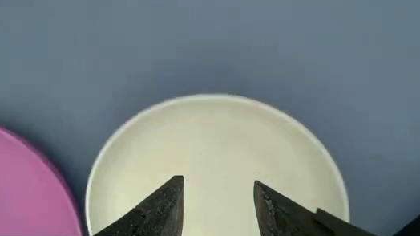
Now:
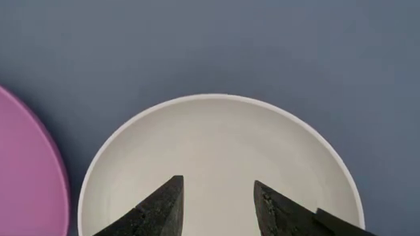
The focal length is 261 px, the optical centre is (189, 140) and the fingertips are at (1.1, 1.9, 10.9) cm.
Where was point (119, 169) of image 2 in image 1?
[118, 174]
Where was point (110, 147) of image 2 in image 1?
[107, 153]
